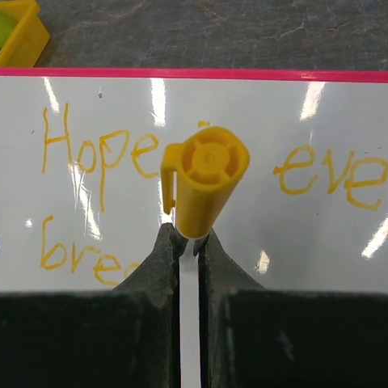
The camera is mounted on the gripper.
camera to the marker @ (209,173) distance pls Answer: 2.4 in
how about the point at (90,275), is it farther than 20 in from the camera
Answer yes or no. Answer: no
Could you estimate how far the point at (300,246) is from the camera? Answer: 7.3 in
How far is the point at (294,245) from where the picture was taken? Answer: 7.4 in
